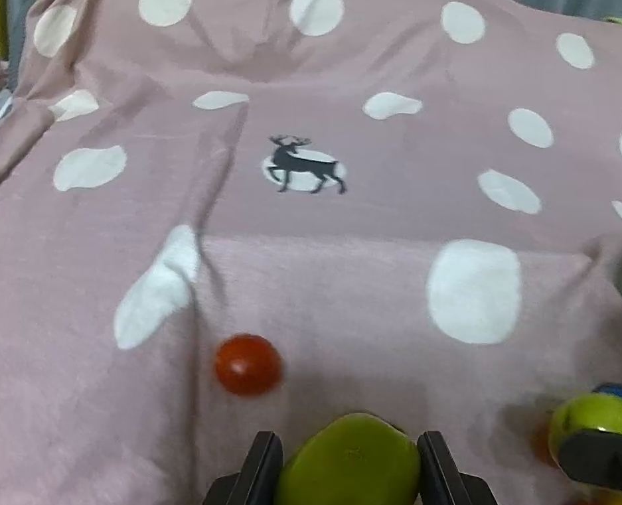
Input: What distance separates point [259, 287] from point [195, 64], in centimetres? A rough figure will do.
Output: 38 centimetres
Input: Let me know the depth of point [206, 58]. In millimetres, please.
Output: 461 millimetres
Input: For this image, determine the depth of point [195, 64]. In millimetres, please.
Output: 464 millimetres
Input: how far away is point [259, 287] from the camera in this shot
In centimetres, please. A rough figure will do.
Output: 21 centimetres
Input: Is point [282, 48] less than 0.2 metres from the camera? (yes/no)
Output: No
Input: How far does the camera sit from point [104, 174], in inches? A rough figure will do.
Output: 12 inches
